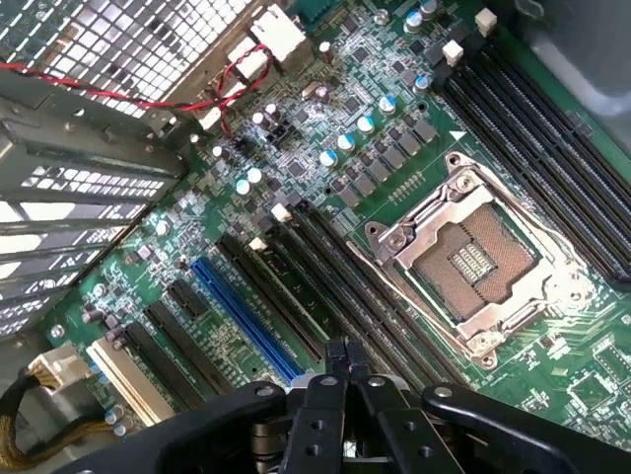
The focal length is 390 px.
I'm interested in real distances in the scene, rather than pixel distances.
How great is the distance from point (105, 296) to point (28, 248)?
0.073m

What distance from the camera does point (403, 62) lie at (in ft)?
0.668

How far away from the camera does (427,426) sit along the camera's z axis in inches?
3.31

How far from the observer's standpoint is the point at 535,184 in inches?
7.62

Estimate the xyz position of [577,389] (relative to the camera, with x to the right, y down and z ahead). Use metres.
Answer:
(0.138, 0.078, 0.201)

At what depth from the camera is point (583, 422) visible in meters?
0.202

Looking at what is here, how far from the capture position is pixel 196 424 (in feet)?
0.285

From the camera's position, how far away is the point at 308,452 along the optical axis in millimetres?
76

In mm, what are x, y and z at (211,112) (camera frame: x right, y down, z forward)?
(-55, -69, 206)

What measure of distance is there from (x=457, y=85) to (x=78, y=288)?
0.253 metres

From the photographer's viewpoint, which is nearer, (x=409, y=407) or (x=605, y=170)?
(x=409, y=407)

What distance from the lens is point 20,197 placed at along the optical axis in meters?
0.139

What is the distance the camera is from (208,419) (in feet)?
0.291

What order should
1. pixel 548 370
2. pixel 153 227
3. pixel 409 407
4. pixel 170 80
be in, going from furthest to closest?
pixel 153 227, pixel 548 370, pixel 170 80, pixel 409 407

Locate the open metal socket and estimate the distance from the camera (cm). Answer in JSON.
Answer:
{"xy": [474, 263], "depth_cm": 20.4}

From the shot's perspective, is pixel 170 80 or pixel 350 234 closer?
pixel 170 80

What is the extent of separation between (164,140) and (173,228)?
51 millimetres

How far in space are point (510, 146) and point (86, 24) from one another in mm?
192
